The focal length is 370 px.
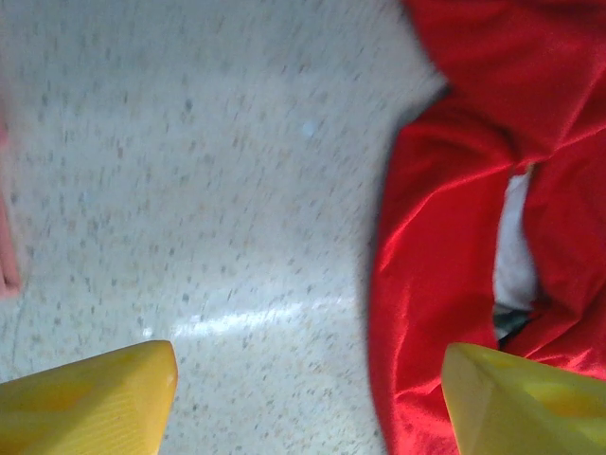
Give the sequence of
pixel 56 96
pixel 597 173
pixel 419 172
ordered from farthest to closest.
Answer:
pixel 597 173, pixel 419 172, pixel 56 96

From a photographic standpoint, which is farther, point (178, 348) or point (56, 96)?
point (178, 348)

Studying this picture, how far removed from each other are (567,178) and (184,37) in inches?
9.78

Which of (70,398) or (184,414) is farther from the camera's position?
(184,414)

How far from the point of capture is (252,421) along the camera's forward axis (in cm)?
24.1

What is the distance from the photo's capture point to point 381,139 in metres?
0.21

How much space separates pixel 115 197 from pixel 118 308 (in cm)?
6.2

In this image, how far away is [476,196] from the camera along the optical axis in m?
0.23

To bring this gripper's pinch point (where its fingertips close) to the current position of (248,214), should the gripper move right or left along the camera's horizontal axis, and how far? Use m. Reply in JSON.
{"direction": "left", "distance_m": 0.032}

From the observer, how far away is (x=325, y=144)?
20.7 cm

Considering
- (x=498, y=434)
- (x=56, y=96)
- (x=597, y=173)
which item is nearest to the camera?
(x=498, y=434)

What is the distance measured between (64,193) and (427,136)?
19.2cm

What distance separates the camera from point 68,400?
0.07 metres

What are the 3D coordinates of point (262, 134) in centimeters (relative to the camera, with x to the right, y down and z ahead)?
(-2.2, -5.0, 19.8)

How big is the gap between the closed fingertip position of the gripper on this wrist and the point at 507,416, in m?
0.04

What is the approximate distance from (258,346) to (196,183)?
0.11 m

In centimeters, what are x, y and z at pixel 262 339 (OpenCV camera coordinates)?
(-2.5, 7.0, 22.8)

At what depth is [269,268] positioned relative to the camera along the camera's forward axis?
8.57 inches

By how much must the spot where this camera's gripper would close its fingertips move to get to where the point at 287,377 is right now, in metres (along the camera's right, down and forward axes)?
(-0.011, 0.064, 0.147)

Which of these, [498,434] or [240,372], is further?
[240,372]

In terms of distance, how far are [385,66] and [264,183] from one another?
0.308 feet

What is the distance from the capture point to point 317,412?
253 mm

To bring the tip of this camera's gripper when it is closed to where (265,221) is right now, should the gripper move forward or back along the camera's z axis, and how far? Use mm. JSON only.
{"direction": "forward", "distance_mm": 117}

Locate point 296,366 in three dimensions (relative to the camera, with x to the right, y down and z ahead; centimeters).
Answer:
(-0.4, 9.0, 23.9)

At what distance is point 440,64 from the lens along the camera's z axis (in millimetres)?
200

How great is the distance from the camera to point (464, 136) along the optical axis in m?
0.20

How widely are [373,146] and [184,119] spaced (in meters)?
0.10
